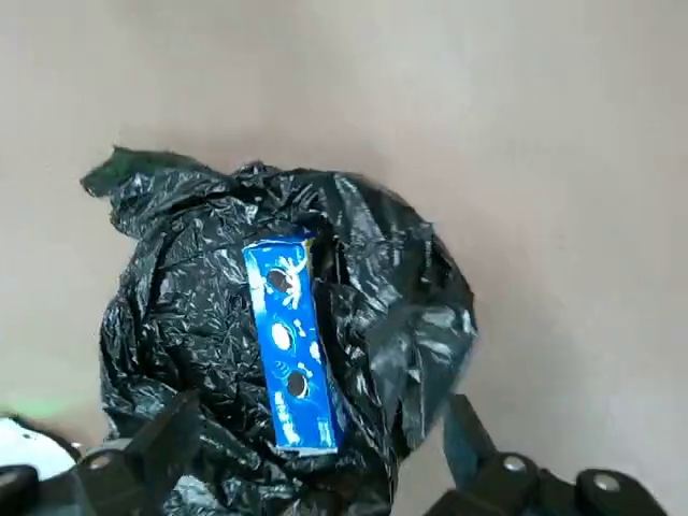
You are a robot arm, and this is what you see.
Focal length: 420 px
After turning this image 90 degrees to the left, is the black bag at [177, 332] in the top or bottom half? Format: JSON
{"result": "bottom"}
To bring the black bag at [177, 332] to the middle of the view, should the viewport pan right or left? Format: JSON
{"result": "left"}
